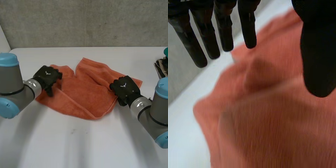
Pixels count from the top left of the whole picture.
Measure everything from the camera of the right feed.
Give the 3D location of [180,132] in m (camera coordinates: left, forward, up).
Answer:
(0.161, 0.302, -0.108)

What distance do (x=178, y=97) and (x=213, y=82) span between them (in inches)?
8.20

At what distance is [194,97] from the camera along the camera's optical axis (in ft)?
1.319

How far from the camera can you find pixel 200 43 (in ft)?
1.828

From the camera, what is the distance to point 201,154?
0.212 m

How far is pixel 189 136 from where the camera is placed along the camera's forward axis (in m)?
0.268

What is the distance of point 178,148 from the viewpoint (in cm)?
26.3

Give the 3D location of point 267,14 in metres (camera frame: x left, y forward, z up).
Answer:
(-0.063, 0.571, 0.287)

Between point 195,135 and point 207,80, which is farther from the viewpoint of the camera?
point 207,80

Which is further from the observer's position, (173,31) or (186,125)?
(173,31)

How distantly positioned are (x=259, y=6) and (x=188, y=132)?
68.2 centimetres

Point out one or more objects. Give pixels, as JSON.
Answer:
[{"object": "towel", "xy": [276, 122]}]

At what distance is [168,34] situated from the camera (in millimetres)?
488

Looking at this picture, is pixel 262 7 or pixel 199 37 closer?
pixel 199 37

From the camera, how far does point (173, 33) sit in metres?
0.497

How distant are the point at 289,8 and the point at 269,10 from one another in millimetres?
181

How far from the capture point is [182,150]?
0.251 m

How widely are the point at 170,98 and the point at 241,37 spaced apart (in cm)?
36.3
